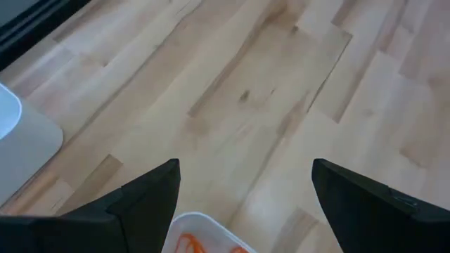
Prompt: Does aligning the hand with the white basket at [207, 232] involve moving right? Yes or no?
Response: No

Prompt: What's the remaining forward stroke to the white basket at [207, 232]? Use m.
Response: 0.102 m

Prompt: you need to point at the white basket at [207, 232] - up or down in your camera picture?
Response: Down

